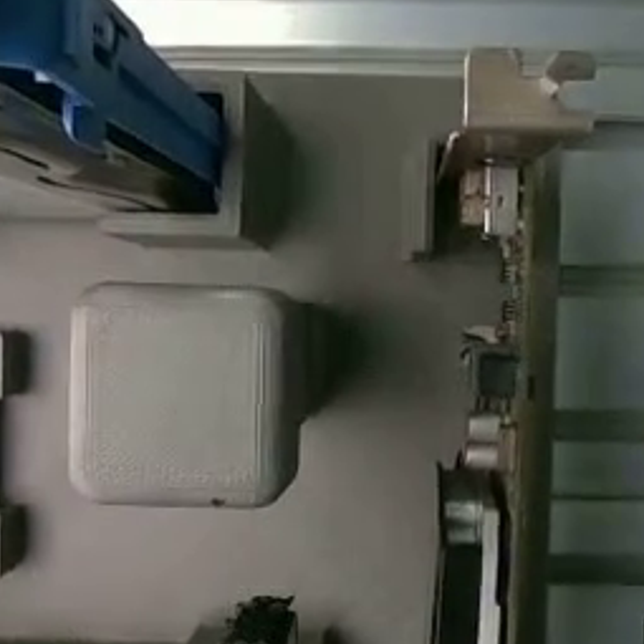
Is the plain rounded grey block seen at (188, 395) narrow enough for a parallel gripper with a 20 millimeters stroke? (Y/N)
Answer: N
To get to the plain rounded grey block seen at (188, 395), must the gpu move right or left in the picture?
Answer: Left
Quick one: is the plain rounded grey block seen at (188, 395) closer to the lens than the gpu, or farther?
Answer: Closer
